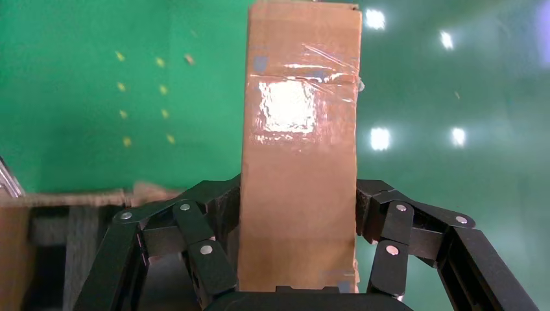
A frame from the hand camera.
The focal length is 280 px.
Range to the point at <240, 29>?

22.6 in.

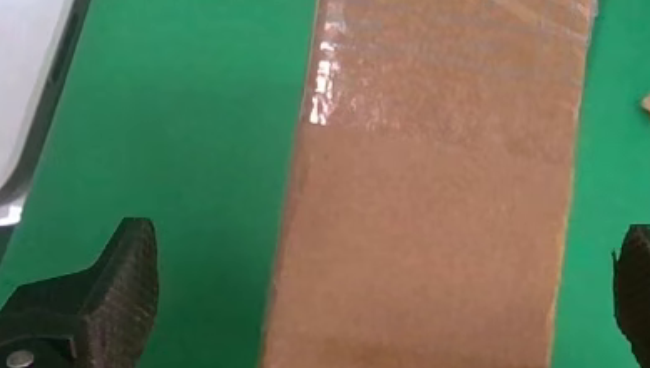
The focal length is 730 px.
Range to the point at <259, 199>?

15.1 in.

